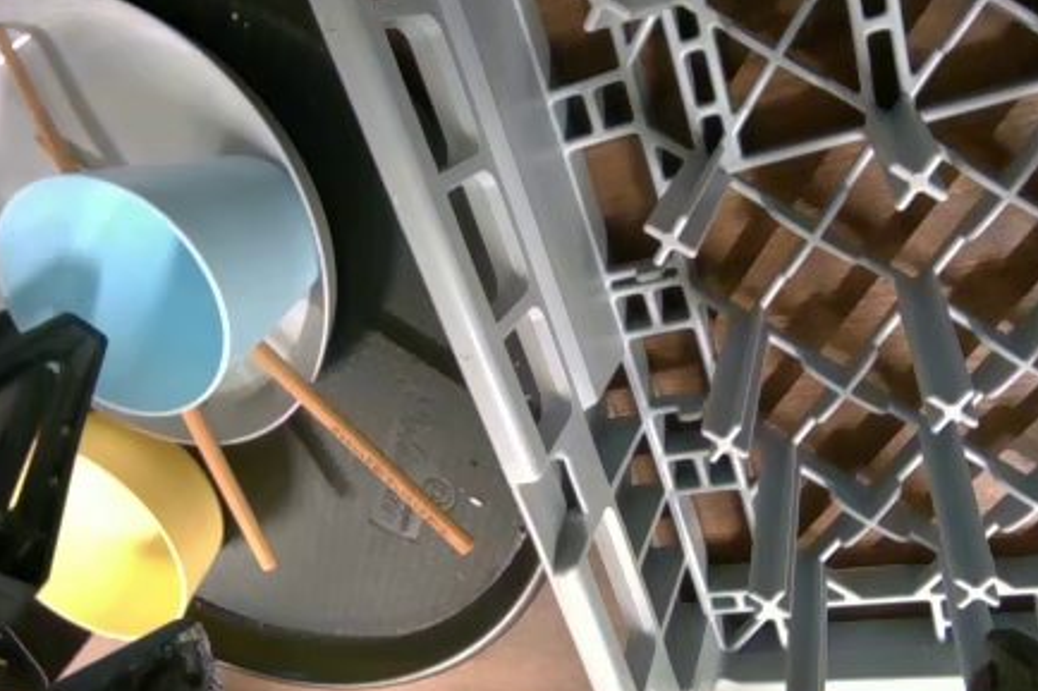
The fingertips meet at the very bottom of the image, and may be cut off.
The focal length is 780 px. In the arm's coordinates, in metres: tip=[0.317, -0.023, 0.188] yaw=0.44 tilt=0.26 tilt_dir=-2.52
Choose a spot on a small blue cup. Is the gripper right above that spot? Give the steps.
Small blue cup: pixel (87, 230)
Going straight down, the gripper lands at: (730, 230)
Offset right in the picture ≈ -0.187 m
Offset up in the picture ≈ 0.007 m
Picture right, in the arm's axes = (cos(yaw), sin(yaw)) = (cos(0.44), sin(0.44)) = (0.905, 0.426)
Picture up, in the arm's axes = (-sin(yaw), cos(yaw)) = (-0.426, 0.905)
Move = offset right × picture right + offset up × picture up = -0.187 × (0.905, 0.426) + 0.007 × (-0.426, 0.905) = (-0.172, -0.073) m
New position = tip + move = (0.317, -0.023) + (-0.172, -0.073) = (0.145, -0.096) m
Length of the move = √((-0.172)² + (-0.073)²) = 0.187 m
Lined up (within 0.02 m)? 0.187 ≥ 0.02, so no
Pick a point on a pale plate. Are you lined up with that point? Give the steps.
Pale plate: pixel (149, 106)
Going straight down, the gripper lands at: (730, 230)
Offset right in the picture ≈ -0.223 m
Offset up in the picture ≈ 0.032 m
Picture right, in the arm's axes = (cos(yaw), sin(yaw)) = (cos(0.44), sin(0.44)) = (0.905, 0.426)
Picture up, in the arm's axes = (-sin(yaw), cos(yaw)) = (-0.426, 0.905)
Move = offset right × picture right + offset up × picture up = -0.223 × (0.905, 0.426) + 0.032 × (-0.426, 0.905) = (-0.215, -0.066) m
New position = tip + move = (0.317, -0.023) + (-0.215, -0.066) = (0.102, -0.089) m
Length of the move = √((-0.215)² + (-0.066)²) = 0.225 m
Lined up (within 0.02 m)? 0.225 ≥ 0.02, so no
